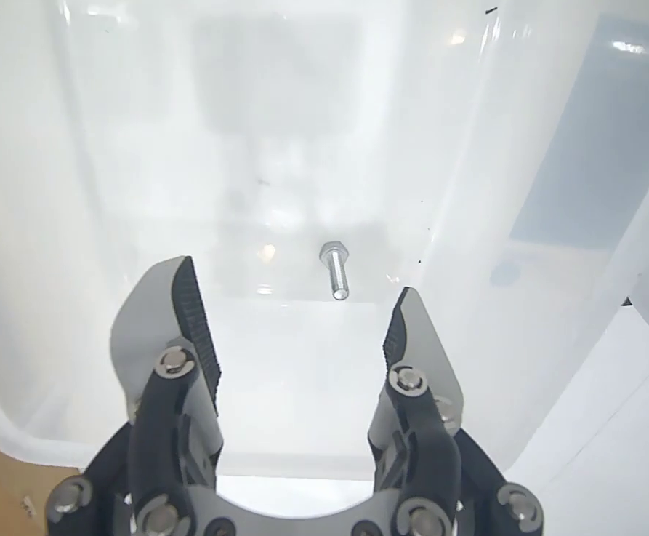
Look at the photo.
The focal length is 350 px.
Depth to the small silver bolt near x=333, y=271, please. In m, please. 0.172 meters.
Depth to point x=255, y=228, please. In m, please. 0.179 meters.
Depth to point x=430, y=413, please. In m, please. 0.082 meters.
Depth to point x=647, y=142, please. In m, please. 0.172 meters.
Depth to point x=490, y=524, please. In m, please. 0.067 meters.
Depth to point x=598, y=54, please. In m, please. 0.151 meters.
